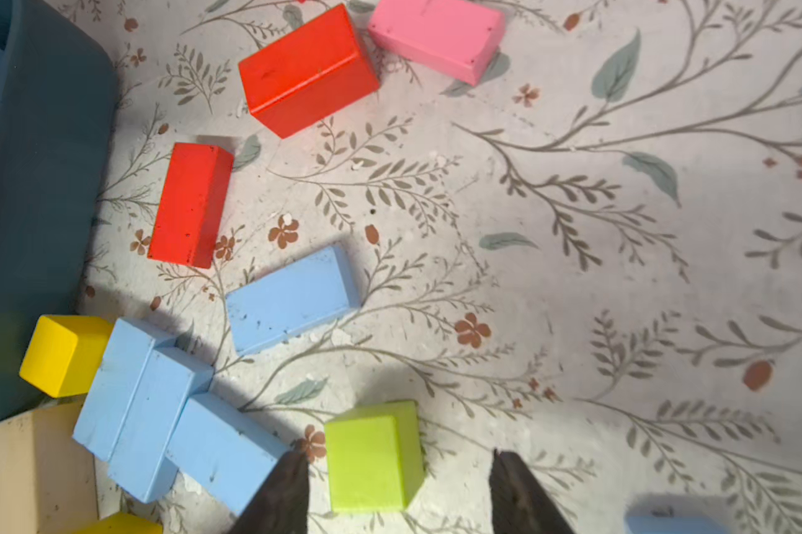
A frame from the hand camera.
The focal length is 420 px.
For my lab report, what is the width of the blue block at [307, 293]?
I'd say 1.2 in.
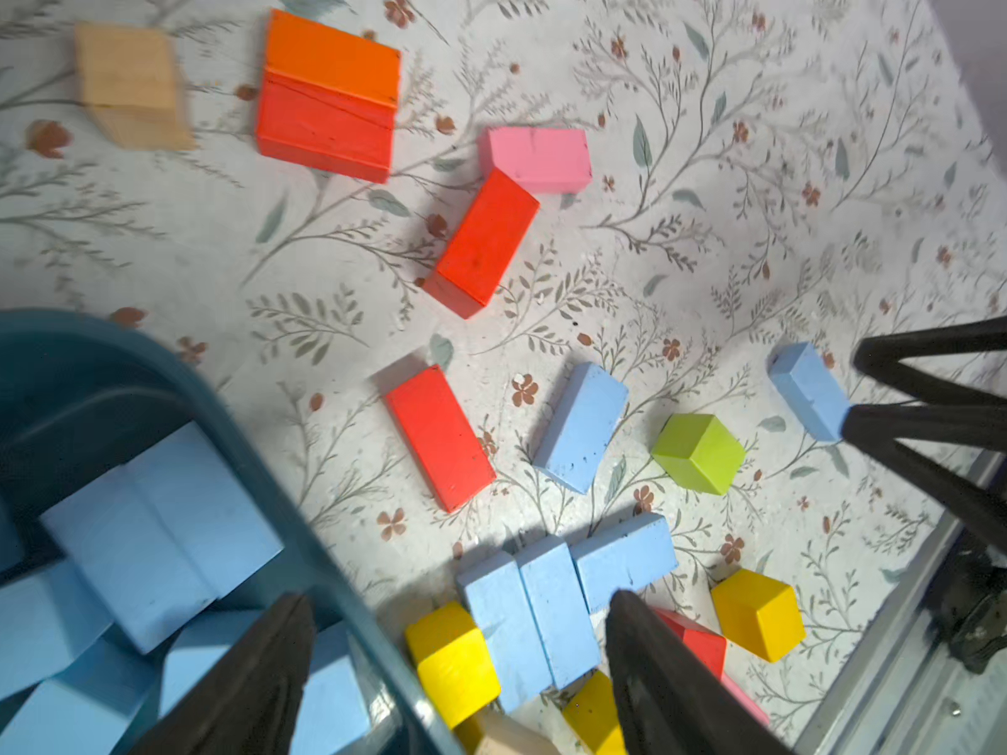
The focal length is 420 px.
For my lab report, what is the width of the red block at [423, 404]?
I'd say 1.1 in.
